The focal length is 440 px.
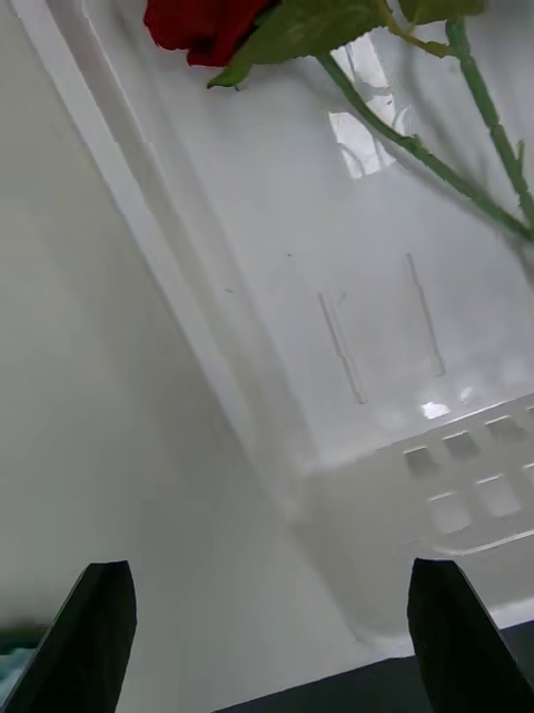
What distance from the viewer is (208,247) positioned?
23.0 centimetres

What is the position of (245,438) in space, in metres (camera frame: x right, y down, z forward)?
(-0.010, 0.050, 0.274)

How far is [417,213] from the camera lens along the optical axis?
0.728ft

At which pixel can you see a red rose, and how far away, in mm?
(200, 25), 162 mm

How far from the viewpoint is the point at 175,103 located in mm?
205

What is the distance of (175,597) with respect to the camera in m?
0.325

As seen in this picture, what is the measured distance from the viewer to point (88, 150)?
0.214m

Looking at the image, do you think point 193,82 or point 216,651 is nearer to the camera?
point 193,82

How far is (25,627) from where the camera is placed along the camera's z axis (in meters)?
0.336

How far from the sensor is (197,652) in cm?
34.9

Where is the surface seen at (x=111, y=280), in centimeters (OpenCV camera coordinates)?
(-8.1, -4.2, 23.8)

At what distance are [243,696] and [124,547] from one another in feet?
0.616

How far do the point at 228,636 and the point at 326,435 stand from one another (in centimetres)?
19.8

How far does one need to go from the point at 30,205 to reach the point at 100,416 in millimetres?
124

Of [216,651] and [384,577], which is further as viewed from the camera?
[216,651]

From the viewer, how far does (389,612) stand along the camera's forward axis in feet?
0.639

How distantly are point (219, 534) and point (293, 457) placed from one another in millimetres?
81

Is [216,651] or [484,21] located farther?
[216,651]
